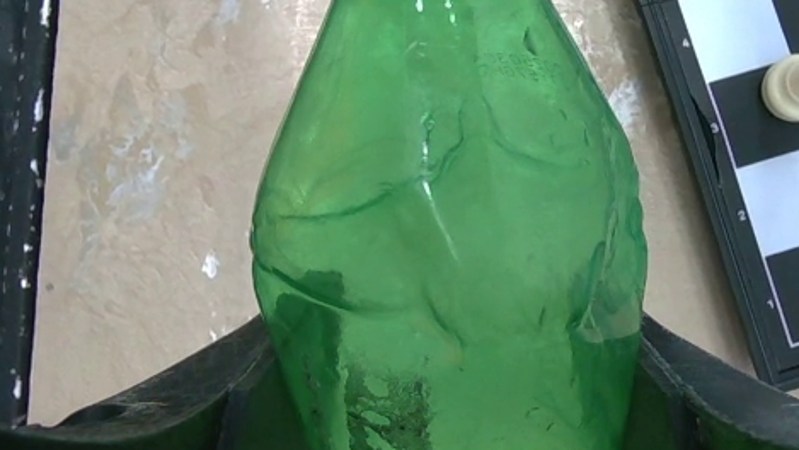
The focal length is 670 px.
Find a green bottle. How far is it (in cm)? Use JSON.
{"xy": [450, 246], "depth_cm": 7.9}
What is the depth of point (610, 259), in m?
0.088
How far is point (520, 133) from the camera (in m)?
0.080
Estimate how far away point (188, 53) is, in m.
0.280
